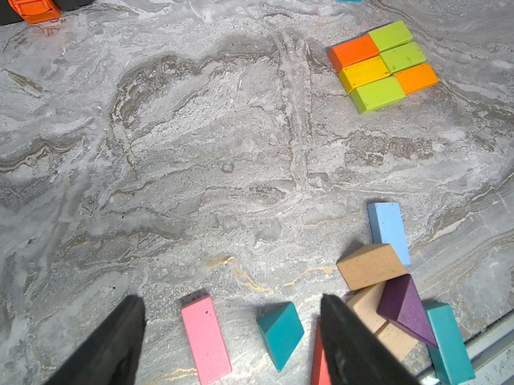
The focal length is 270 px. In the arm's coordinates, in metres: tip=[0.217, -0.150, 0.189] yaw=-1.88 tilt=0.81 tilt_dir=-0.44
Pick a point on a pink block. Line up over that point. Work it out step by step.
Pink block: at (200, 321)
Where the gripper would land: (210, 277)
Error right in the image ≈ -0.009 m
Error up in the image ≈ -0.034 m
Image right, in the arm's axes = (cos(yaw), sin(yaw)) = (cos(-1.88), sin(-1.88)) = (-0.304, -0.953)
Image up, in the arm's axes = (-sin(yaw), cos(yaw)) = (0.953, -0.304)
Move = error right * image right + error up * image up = -0.009 * (-0.304, -0.953) + (-0.034) * (0.953, -0.304) = (-0.030, 0.019) m
Goal = tip + move = (0.217, -0.150) + (-0.030, 0.019) = (0.187, -0.131) m
Distance to move = sqrt((-0.030)^2 + 0.019^2) = 0.036 m
Lined up to begin with (within 0.02 m)? 0.036 >= 0.02, so no
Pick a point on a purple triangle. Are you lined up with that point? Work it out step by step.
Purple triangle: at (400, 308)
Where the gripper would land: (210, 277)
Error right in the image ≈ 0.165 m
Error up in the image ≈ -0.024 m
Image right, in the arm's axes = (cos(yaw), sin(yaw)) = (cos(-1.88), sin(-1.88)) = (-0.304, -0.953)
Image up, in the arm's axes = (-sin(yaw), cos(yaw)) = (0.953, -0.304)
Move = error right * image right + error up * image up = 0.165 * (-0.304, -0.953) + (-0.024) * (0.953, -0.304) = (-0.073, -0.150) m
Goal = tip + move = (0.217, -0.150) + (-0.073, -0.150) = (0.144, -0.300) m
Distance to move = sqrt((-0.073)^2 + (-0.150)^2) = 0.167 m
Lined up (within 0.02 m)? 0.167 >= 0.02, so no
